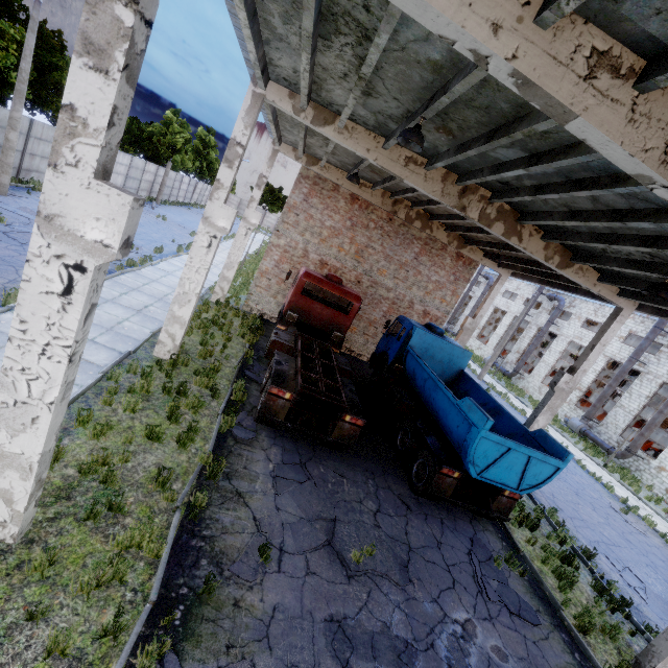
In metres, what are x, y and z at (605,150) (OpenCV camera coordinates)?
(3.08, -2.07, 3.78)

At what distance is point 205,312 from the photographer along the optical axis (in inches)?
571

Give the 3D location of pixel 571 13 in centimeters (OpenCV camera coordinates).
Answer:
(224, -303, 315)

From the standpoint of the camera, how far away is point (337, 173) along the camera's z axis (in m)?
15.3

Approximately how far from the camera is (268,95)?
321 inches

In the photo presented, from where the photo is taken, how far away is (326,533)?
6.96 m

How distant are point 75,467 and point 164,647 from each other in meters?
3.33

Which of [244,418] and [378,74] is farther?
[244,418]

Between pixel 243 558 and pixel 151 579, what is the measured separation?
1.39 metres

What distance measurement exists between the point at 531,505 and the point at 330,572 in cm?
994

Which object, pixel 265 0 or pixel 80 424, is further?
pixel 80 424

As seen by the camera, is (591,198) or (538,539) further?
(538,539)

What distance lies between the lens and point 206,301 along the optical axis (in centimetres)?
1547

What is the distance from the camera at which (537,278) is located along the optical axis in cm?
1593

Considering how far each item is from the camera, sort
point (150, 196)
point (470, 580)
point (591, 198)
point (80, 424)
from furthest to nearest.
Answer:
point (150, 196), point (470, 580), point (591, 198), point (80, 424)

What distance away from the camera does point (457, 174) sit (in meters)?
9.29

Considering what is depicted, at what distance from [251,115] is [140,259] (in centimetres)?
1135

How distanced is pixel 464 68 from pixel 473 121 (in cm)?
168

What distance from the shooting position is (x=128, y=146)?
1403 inches

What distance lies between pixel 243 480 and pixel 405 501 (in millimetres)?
4558

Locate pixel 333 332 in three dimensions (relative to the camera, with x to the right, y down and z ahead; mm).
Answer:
(-22, -67, 14258)

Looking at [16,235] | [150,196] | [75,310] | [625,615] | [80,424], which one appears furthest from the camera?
[150,196]

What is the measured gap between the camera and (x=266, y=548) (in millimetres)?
5855
